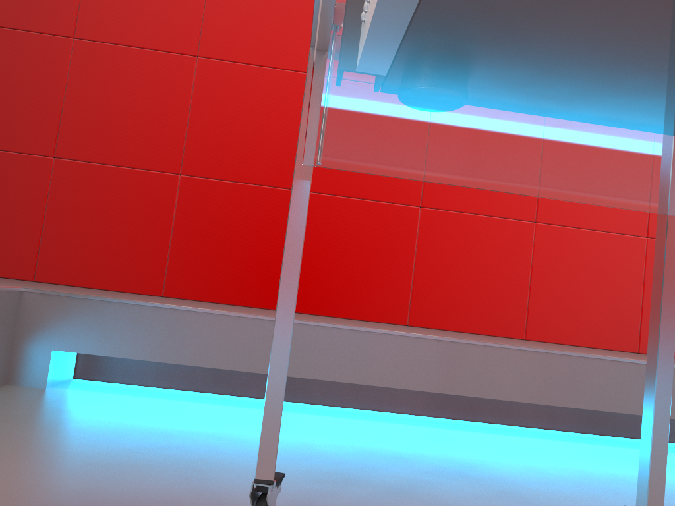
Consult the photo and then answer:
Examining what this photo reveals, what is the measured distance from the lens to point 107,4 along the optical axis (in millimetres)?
2403

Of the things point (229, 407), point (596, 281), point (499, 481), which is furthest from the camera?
point (596, 281)

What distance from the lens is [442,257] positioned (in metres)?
2.44

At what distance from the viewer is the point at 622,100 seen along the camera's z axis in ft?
1.35

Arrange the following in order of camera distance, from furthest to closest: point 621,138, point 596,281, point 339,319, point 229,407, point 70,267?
point 596,281 > point 70,267 > point 339,319 > point 229,407 > point 621,138

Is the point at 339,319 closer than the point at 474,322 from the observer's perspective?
Yes

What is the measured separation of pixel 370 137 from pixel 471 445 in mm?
1098

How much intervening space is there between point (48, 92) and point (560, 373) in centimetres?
217

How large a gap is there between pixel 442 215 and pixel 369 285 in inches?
16.9

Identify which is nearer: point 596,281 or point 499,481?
point 499,481

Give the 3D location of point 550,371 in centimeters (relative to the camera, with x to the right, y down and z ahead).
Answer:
(59, 33, 163)

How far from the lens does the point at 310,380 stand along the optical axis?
5.80ft

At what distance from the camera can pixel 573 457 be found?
145 centimetres

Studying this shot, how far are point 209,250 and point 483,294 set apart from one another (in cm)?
114

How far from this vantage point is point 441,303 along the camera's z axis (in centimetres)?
243

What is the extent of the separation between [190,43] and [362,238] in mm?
1075

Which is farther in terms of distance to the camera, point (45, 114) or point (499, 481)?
point (45, 114)

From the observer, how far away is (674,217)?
819 mm

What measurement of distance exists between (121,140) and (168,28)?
51 cm

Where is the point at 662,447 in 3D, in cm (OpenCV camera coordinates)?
(44, 26, 79)

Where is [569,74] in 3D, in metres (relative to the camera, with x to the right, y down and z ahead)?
(0.15, -0.12, 0.38)

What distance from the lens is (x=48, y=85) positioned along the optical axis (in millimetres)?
2358

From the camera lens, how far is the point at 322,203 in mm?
2416
